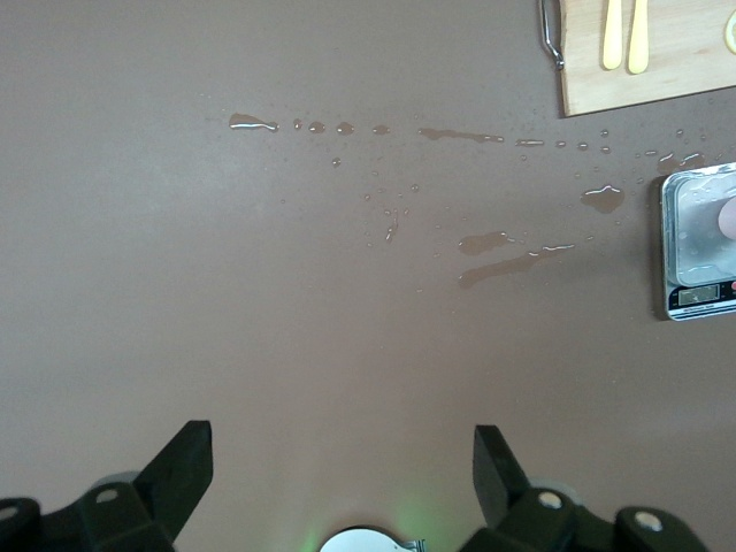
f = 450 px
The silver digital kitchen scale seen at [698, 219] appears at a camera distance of 56.3 centimeters.
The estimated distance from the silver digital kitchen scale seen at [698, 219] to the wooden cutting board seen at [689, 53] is 20.2 centimeters.
